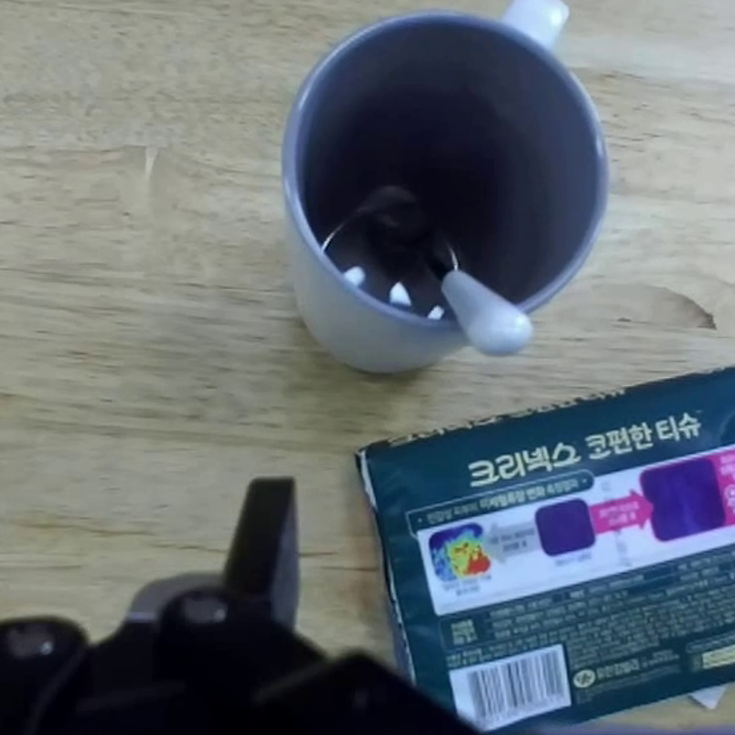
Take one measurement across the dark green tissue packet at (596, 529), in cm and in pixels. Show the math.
Physical span ≈ 10.8 cm
Endpoints: (569, 403), (634, 705)
Apparent span = sqrt((634 - 569)^2 + (705 - 403)^2) = 309 px
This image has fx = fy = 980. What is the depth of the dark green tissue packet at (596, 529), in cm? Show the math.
Distance from the camera = focal length * physical span / apparent span = 980 * 10.8 / 309 = 34.3 cm
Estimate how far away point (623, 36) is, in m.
0.395
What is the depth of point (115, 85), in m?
0.368
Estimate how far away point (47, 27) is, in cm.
36.7
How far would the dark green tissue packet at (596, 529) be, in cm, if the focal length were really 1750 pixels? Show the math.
Distance from the camera = focal length * physical span / apparent span = 1750 * 10.8 / 309 = 61.2 cm
